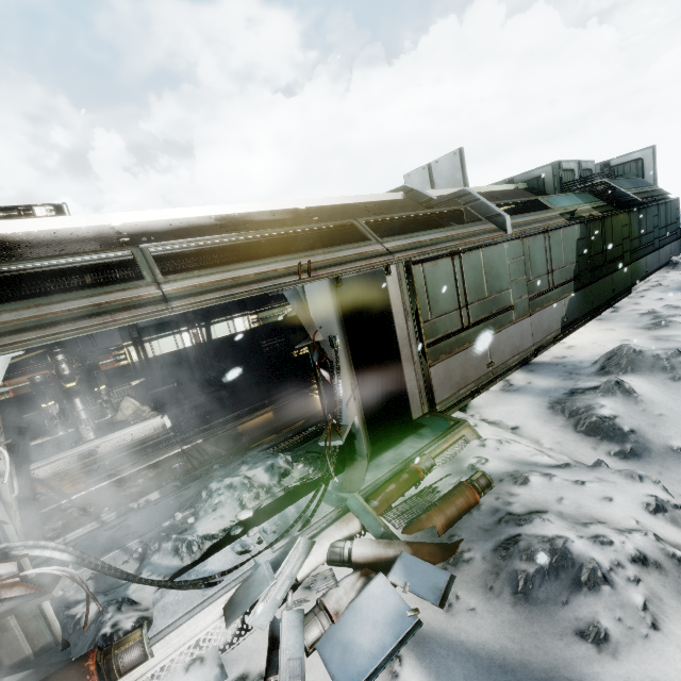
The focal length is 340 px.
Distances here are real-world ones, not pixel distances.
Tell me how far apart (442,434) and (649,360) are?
4038 millimetres

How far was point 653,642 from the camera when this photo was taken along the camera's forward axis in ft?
7.74

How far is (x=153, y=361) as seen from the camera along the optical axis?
1089 cm

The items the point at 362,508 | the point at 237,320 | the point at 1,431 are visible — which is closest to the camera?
the point at 1,431

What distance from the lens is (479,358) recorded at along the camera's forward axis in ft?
22.1

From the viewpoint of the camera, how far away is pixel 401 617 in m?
2.82

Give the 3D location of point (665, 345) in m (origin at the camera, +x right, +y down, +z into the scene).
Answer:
(6.94, 0.10, 7.27)

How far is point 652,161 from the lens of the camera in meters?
14.1

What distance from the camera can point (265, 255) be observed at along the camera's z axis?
999 centimetres

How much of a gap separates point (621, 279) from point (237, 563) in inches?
540

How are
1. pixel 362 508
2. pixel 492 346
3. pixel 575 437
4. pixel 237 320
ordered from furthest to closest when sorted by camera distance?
pixel 237 320 > pixel 492 346 > pixel 575 437 > pixel 362 508

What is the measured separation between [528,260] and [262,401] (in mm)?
7815

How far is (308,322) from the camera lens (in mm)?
3676

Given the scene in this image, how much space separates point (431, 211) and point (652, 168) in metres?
13.6

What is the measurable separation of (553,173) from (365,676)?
1559 centimetres

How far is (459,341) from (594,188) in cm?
1034

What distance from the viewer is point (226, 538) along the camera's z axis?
160 inches

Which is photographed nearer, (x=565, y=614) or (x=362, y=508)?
(x=565, y=614)

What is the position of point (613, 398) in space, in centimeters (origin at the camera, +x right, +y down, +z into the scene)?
(433, 92, 541)

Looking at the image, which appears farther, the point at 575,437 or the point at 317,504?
the point at 575,437

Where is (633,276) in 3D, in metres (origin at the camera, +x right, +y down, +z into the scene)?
(10.35, -2.27, 12.02)

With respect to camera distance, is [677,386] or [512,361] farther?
[512,361]

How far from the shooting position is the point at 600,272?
10.2 metres
